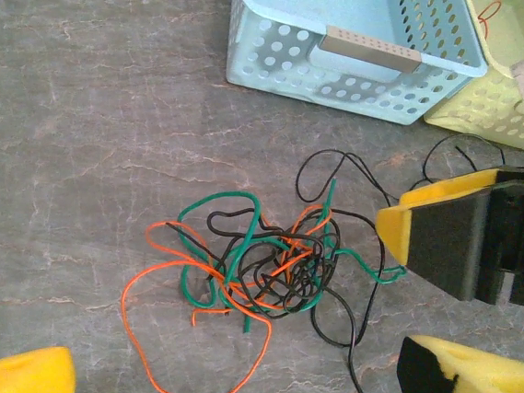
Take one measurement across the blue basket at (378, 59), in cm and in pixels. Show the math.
True size ≈ 20.9 cm
Opposite edges: (227, 62), (484, 62)
Size in the image = 484 - 227 = 257 px
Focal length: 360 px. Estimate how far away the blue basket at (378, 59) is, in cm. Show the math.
Distance from the camera = focal length * true size / size in the image = 360 * 20.9 / 257 = 29.3 cm
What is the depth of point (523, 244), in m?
0.170
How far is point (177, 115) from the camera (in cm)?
30.0
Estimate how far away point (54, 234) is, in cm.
23.9
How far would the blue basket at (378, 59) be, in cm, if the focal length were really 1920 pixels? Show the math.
Distance from the camera = focal length * true size / size in the image = 1920 * 20.9 / 257 = 156.1 cm
